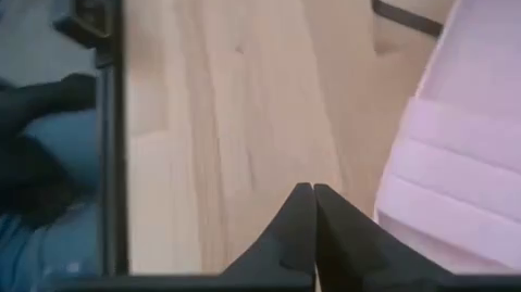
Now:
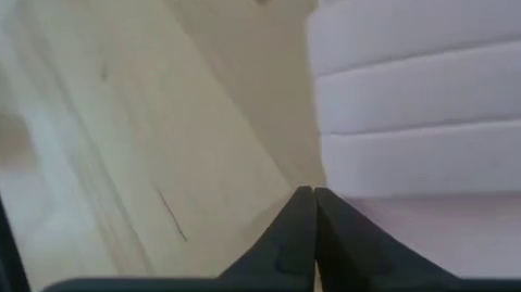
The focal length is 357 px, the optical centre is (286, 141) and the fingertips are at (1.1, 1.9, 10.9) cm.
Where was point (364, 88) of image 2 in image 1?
[428, 158]
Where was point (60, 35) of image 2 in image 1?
[215, 3]
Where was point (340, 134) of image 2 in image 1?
[403, 179]
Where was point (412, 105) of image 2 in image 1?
[455, 183]
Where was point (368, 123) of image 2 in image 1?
[421, 179]
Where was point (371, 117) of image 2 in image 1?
[424, 176]
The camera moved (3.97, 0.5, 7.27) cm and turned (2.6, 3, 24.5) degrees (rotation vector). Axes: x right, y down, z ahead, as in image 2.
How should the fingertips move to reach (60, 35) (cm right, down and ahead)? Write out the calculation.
Same point in image 1: (215, 3)
Lens distortion: small
With the camera's turn undone = (215, 3) rotated by (-2.6, -3, -24.5) degrees = (149, 64)
Disparity in x = 149 - 60 = 89 px
Pixels from centre = 149 - 286 = -137 px
Depth = (focal length * move right - pixels from centre * move ahead) / disparity = (357 * 3.97 - (-137) * 7.27) / 89 = (1417.29 - (-995.99)) / 89 = 2413.28 / 89 = 27.1 cm
Right of the camera ≈ -17.3 cm
Down from the camera ≈ -8.2 cm
From the fingertips = (right, down, depth) - fingertips = (-17.3, -8.2, 27.1) - (1.1, 1.9, 10.9) = (-18.4, -10.1, 16.2) cm
Is that point where the fingertips would close? no
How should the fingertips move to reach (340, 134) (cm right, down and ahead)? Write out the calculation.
Same point in image 1: (403, 179)
Lens distortion: small
With the camera's turn undone = (403, 179) rotated by (-2.6, -3, -24.5) degrees = (392, 147)
Disparity in x = 392 - 340 = 52 px
Pixels from centre = 392 - 286 = 106 px
Depth = (focal length * move right - pixels from centre * move ahead) / disparity = (357 * 3.97 - 106 * 7.27) / 52 = (1417.29 - 770.62) / 52 = 646.67 / 52 = 12.4 cm
Right of the camera = (x - centre x) * depth / focal length = (340 - 286) * 12.4 / 357 = 1.9 cm
Down from the camera = (y - centre y) * depth / focal length = (134 - 141) * 12.4 / 357 = -0.2 cm
From the fingertips = (right, down, depth) - fingertips = (1.9, -0.2, 12.4) - (1.1, 1.9, 10.9) = (0.8, -2.1, 1.5) cm
Is that point where the fingertips would close? no
